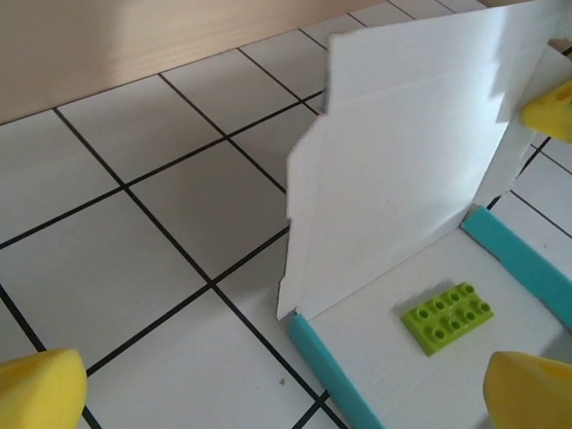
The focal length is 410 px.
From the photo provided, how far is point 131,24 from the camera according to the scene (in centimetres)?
32.6

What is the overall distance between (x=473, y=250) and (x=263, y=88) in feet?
0.81

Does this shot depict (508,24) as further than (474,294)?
No

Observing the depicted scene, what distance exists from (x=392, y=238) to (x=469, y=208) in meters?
0.11

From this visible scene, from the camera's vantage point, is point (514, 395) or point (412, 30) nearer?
point (514, 395)

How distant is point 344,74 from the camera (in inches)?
6.21

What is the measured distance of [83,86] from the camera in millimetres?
333

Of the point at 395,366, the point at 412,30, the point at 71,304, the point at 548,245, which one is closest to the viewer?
the point at 412,30

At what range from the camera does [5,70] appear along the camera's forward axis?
0.28 meters

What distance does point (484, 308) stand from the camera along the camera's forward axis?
29.9cm

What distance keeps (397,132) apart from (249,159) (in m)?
0.17

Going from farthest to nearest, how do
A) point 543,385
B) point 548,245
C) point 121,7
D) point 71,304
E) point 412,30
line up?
point 548,245 → point 121,7 → point 71,304 → point 412,30 → point 543,385

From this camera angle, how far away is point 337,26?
525 millimetres

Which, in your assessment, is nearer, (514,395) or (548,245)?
(514,395)

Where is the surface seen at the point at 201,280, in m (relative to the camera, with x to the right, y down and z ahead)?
(-0.057, 0.044, 0.269)

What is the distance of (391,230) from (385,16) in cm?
42.6

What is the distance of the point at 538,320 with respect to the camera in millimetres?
320

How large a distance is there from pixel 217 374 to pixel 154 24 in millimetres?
285

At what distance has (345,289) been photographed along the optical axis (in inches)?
10.87

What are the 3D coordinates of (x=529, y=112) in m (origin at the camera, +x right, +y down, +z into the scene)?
(0.168, -0.070, 0.283)

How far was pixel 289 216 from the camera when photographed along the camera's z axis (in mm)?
178

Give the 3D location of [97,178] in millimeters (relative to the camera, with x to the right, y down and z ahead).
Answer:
(-139, -26, 296)
